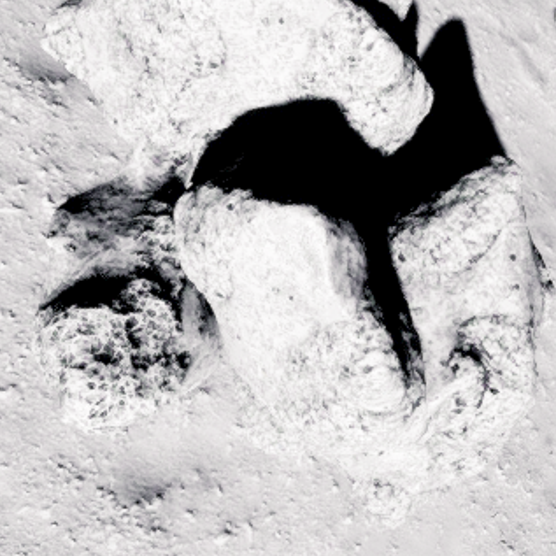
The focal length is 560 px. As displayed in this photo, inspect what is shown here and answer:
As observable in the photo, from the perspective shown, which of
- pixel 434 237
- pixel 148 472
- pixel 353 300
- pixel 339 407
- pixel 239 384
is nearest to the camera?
pixel 353 300

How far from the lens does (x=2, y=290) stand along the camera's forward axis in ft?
17.2

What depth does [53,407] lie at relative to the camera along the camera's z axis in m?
5.13

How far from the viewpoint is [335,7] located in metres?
4.60

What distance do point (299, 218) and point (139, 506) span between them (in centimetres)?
308

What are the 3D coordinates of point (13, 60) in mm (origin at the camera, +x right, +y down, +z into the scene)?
(-2559, -2141, 5778)

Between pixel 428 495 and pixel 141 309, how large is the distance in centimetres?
359

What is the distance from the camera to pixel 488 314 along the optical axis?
4687 millimetres

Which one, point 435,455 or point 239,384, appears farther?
point 239,384

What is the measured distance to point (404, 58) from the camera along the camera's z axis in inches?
203

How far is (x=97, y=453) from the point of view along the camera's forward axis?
16.9ft

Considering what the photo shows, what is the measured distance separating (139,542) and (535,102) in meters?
8.01

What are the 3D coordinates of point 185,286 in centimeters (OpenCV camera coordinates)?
(-83, 8, 531)

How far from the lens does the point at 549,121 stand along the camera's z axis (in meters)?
8.40

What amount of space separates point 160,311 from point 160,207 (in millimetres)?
1086

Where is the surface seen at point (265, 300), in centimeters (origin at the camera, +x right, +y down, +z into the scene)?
(-7, 18, 448)

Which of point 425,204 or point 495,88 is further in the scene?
point 495,88

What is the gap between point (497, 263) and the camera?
4.65 m

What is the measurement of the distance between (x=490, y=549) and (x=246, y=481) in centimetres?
313

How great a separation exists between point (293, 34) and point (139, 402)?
3386mm

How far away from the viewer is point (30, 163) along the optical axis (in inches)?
220

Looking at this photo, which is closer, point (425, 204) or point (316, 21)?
point (316, 21)

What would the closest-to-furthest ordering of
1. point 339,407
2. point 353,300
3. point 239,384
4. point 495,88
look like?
1. point 353,300
2. point 339,407
3. point 239,384
4. point 495,88
